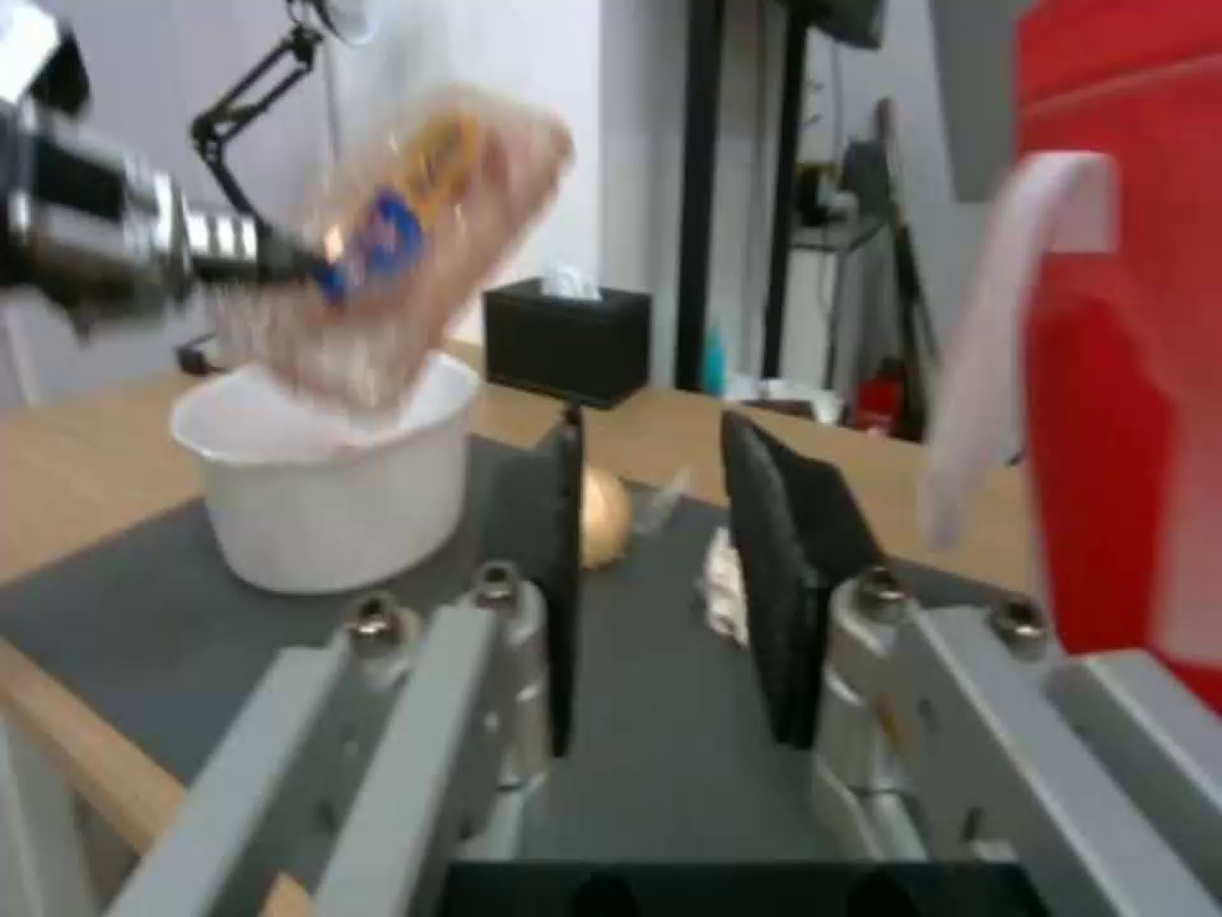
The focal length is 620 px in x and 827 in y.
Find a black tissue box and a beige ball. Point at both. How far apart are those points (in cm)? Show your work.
Black tissue box: at (570, 348), depth ≈ 83.6 cm
Beige ball: at (605, 501), depth ≈ 49.0 cm
Difference across the image ≈ 14.5 cm
Depth difference = 83.6 - 49.0 = 34.6 cm
Total distance = √(difference across the image² + depth difference²) = √(14.5² + 34.6²) = 37.5 cm
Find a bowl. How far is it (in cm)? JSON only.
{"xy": [329, 501], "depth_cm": 42.6}
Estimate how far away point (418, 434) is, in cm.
45.6
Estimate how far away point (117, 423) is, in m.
0.68
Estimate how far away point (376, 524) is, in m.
0.45
